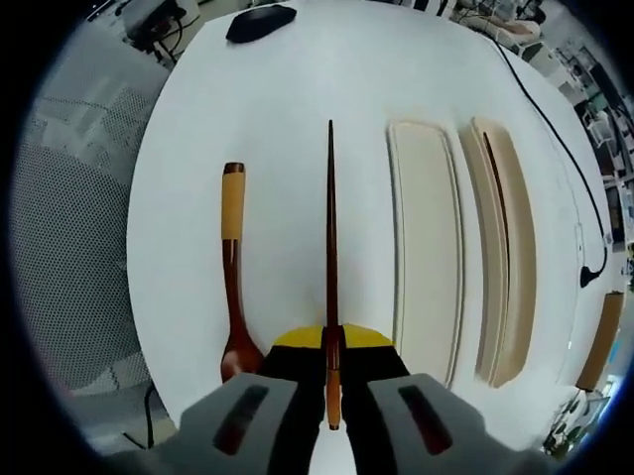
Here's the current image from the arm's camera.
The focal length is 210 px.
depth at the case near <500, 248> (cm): 12
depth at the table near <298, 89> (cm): 15
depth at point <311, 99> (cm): 15
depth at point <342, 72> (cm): 15
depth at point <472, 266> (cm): 13
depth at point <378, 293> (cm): 13
